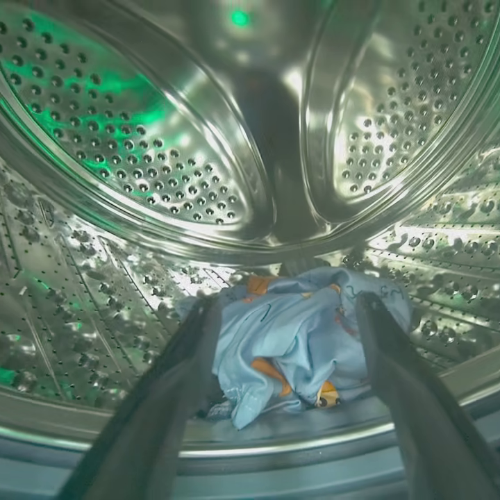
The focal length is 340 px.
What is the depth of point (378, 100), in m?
0.332
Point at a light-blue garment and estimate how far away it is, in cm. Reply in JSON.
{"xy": [292, 347], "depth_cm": 19.7}
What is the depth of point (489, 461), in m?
0.056
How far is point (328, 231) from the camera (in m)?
0.408
